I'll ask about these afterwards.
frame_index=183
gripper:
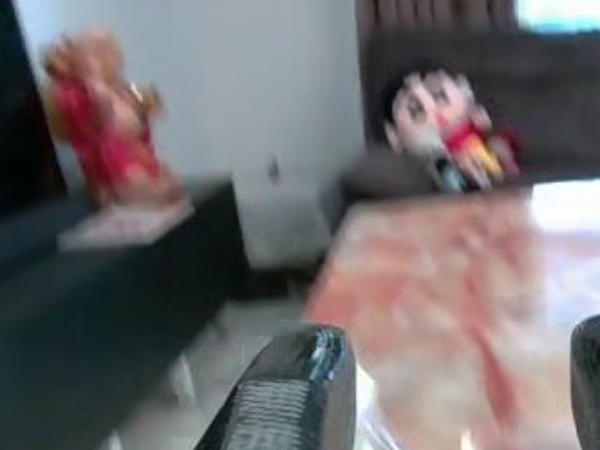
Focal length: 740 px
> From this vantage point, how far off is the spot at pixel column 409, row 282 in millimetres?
676 millimetres
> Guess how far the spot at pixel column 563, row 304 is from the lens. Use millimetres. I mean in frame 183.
571 millimetres
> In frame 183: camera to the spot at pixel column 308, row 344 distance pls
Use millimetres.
85 millimetres
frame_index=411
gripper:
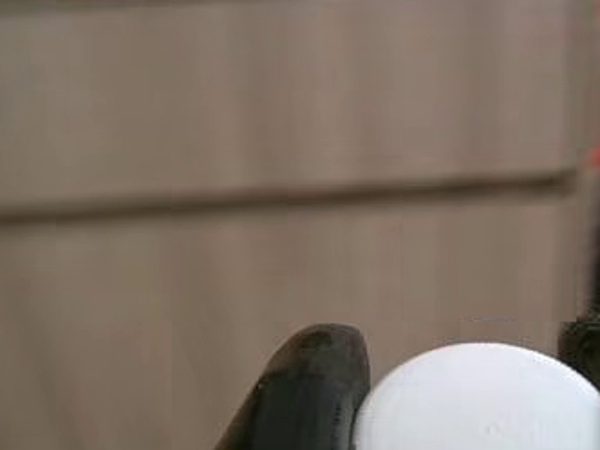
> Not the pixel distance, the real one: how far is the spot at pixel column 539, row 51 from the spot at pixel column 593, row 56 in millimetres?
44 millimetres
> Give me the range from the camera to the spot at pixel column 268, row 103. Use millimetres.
611 millimetres
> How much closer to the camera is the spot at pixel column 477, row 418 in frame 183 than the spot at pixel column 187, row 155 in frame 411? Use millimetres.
209 millimetres
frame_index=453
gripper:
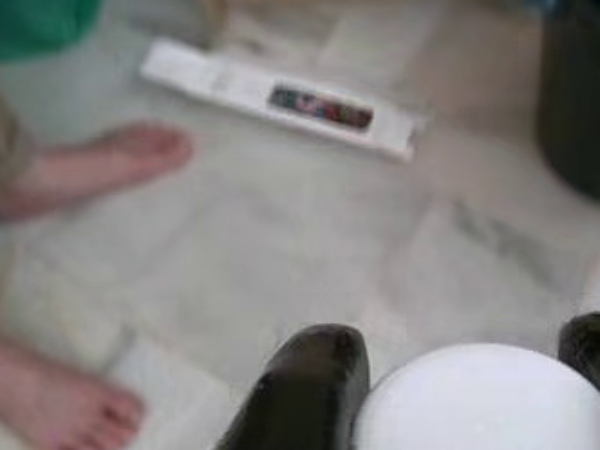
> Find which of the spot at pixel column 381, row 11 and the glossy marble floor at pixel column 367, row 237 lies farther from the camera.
the spot at pixel column 381, row 11
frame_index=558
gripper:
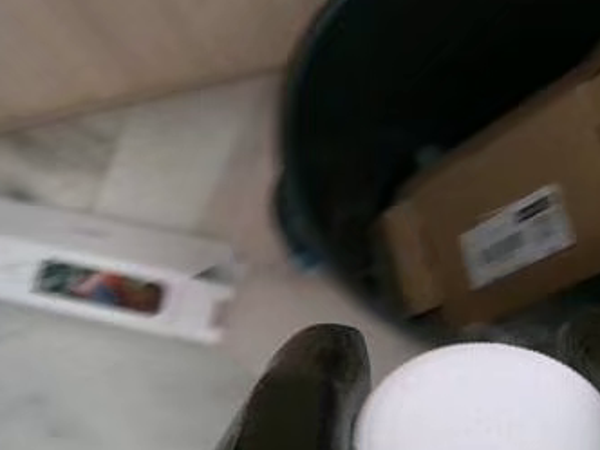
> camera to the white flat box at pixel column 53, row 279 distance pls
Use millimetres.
778 millimetres
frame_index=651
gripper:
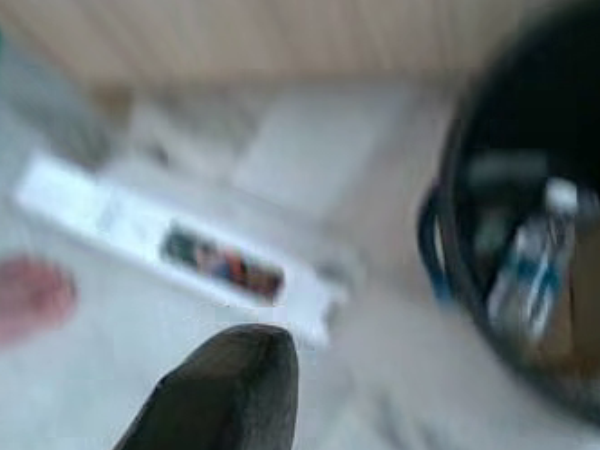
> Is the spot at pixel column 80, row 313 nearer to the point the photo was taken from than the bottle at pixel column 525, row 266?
no
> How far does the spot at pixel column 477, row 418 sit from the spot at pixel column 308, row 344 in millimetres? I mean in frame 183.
374 millimetres
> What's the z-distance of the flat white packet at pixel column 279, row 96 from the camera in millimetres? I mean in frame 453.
952 millimetres
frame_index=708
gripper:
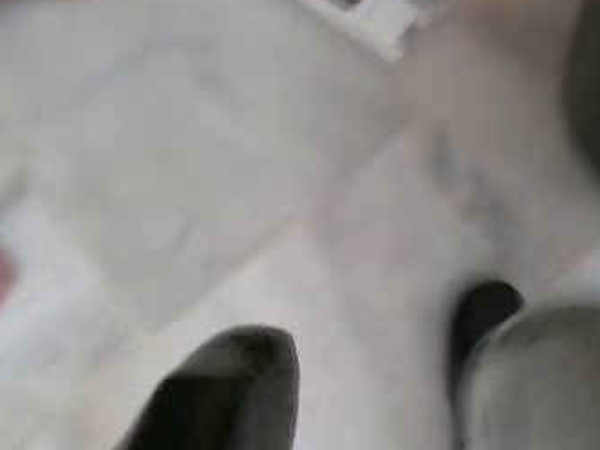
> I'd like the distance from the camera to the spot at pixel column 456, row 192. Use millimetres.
654 millimetres
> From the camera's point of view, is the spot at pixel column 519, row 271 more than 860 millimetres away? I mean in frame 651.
no
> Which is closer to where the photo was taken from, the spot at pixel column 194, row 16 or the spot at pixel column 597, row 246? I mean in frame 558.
the spot at pixel column 597, row 246
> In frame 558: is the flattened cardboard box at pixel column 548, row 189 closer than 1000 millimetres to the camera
yes
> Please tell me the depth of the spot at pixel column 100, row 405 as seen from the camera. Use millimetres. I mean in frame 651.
739 millimetres
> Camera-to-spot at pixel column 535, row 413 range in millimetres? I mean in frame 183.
424 millimetres
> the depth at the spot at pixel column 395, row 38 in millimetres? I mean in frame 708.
697 millimetres
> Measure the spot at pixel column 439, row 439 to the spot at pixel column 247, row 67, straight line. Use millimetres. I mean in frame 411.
549 millimetres
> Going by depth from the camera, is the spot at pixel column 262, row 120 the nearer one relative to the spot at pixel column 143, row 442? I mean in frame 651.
no
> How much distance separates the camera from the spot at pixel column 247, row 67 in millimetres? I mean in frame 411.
601 millimetres
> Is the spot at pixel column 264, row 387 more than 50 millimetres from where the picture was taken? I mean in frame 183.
yes
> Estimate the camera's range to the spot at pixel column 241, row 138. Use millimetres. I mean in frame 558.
814 millimetres
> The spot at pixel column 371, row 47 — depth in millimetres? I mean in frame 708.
701 millimetres
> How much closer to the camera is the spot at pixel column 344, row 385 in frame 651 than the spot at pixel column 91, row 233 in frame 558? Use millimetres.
117 millimetres
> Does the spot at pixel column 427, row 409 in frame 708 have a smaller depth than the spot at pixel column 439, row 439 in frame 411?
no
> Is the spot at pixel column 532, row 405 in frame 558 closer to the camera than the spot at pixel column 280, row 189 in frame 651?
yes
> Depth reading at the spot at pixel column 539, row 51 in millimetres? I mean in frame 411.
571 millimetres
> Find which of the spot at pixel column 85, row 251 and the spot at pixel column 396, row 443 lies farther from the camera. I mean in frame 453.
the spot at pixel column 85, row 251
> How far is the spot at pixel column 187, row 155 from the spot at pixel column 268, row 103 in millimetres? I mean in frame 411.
83 millimetres
